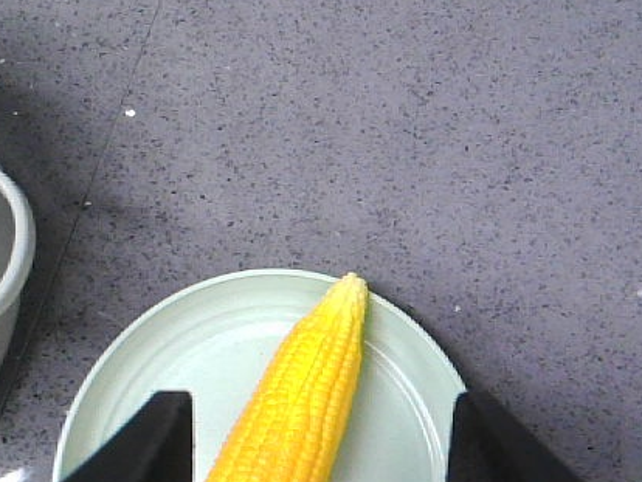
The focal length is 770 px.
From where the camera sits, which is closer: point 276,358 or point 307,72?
point 276,358

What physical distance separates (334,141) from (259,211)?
0.060 meters

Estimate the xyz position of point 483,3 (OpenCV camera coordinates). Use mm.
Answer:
(100, -146, 479)

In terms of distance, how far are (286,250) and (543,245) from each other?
0.467 feet

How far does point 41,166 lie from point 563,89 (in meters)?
0.304

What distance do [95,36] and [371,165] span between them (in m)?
0.178

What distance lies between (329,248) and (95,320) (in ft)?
0.419

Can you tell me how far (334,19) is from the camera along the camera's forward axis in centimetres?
46.9

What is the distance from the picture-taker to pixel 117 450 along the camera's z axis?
0.313 ft

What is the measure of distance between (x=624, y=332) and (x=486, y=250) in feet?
0.277

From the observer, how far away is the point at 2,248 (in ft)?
1.103

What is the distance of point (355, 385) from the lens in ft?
1.164

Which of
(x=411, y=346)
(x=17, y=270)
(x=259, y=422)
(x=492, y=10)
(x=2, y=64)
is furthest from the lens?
(x=492, y=10)

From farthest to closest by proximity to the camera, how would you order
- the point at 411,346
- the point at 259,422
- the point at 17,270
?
the point at 411,346 > the point at 259,422 > the point at 17,270

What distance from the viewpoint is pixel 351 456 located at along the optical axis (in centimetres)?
37.4

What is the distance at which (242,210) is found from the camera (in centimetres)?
42.3

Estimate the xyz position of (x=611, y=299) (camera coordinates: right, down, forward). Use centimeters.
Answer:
(15.7, 3.2, 41.7)

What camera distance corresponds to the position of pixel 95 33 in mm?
456

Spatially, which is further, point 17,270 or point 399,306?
point 399,306

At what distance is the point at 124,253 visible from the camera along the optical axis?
1.349ft

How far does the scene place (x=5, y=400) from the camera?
0.382 meters

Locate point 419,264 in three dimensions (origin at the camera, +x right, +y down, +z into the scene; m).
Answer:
(0.054, 0.013, 0.418)

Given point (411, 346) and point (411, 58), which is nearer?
point (411, 346)
